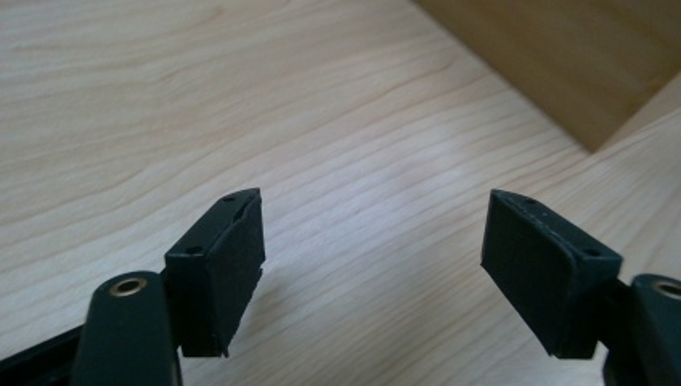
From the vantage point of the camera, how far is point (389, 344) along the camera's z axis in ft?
0.352

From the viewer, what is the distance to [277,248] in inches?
4.82

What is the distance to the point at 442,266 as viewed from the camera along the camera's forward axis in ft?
0.403

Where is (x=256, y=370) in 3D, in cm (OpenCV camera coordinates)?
(-2.5, 5.2, 10.1)

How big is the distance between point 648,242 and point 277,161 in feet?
0.489

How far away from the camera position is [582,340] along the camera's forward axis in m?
0.068

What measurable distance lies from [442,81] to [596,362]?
135mm

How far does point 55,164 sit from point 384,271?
5.14 inches

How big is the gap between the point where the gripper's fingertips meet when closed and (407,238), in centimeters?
2.2

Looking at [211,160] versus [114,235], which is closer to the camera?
[114,235]

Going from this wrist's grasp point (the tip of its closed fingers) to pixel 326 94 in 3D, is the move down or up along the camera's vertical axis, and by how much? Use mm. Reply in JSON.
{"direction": "up", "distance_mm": 55}

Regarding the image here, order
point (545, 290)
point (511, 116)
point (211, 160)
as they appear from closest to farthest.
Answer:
point (545, 290), point (211, 160), point (511, 116)

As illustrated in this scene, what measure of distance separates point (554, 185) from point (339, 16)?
146mm

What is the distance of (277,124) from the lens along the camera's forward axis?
0.153 metres

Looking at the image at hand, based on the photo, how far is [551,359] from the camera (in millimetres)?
109

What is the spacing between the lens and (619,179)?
5.95 inches

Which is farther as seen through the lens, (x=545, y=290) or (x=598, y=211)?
(x=598, y=211)

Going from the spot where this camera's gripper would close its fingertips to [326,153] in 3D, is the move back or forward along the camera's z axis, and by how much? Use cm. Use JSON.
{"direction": "forward", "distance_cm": 3.3}

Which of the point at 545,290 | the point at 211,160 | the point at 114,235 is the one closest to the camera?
the point at 545,290

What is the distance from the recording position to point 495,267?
0.090 metres

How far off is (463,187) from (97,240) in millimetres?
137

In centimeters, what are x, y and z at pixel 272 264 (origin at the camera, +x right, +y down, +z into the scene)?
(-2.3, 2.4, 11.9)

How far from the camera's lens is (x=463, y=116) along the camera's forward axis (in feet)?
0.544

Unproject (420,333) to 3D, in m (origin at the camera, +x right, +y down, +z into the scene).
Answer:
(0.025, 0.044, 0.110)

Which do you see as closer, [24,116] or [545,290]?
[545,290]

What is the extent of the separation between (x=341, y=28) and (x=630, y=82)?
0.451ft

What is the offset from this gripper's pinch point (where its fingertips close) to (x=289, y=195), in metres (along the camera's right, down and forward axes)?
(-0.029, -0.007, 0.021)
